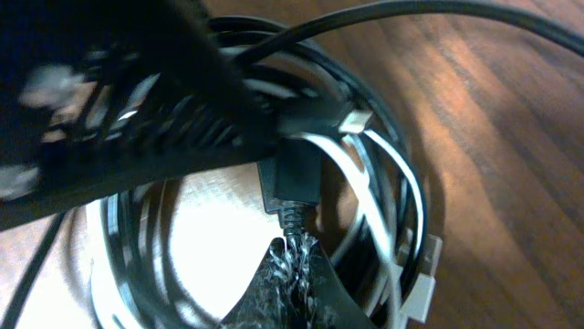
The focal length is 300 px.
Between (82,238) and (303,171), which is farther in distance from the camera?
(82,238)

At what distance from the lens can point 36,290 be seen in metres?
0.122

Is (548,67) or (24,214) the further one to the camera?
(548,67)

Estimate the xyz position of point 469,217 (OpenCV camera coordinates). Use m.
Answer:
(0.060, 0.018, 0.098)

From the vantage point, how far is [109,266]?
0.108 m

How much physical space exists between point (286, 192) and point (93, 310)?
0.093 metres

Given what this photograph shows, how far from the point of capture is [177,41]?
4.5 centimetres

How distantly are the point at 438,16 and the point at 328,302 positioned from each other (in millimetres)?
109

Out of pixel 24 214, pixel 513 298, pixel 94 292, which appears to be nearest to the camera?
pixel 24 214

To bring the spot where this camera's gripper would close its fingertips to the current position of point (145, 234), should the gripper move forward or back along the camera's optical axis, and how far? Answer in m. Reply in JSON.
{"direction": "forward", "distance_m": 0.022}

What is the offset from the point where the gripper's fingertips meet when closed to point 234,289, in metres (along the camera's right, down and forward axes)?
(-0.020, 0.011, 0.013)

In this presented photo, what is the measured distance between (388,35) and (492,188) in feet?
0.219

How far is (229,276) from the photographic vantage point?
4.28 inches

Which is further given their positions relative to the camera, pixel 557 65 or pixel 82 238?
pixel 82 238

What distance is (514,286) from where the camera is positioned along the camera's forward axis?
9.3 centimetres

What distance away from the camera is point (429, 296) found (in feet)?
0.309

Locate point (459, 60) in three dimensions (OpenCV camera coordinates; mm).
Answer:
(62, -37, 107)

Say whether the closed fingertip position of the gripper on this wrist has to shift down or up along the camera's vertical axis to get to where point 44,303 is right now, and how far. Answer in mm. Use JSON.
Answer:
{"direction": "down", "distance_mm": 23}

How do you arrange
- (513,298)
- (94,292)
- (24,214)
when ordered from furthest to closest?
(94,292) > (513,298) > (24,214)

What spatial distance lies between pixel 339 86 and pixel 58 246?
13.2 centimetres

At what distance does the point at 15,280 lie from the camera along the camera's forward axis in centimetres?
12.4

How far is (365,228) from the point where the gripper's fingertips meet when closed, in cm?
2.9

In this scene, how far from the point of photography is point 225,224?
0.112m

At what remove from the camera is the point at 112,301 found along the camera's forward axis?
0.110m

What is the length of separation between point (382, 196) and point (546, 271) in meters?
0.055

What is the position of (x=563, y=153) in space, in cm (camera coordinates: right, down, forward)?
(9.0, -0.3, 9.6)

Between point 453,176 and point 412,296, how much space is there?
0.138 ft
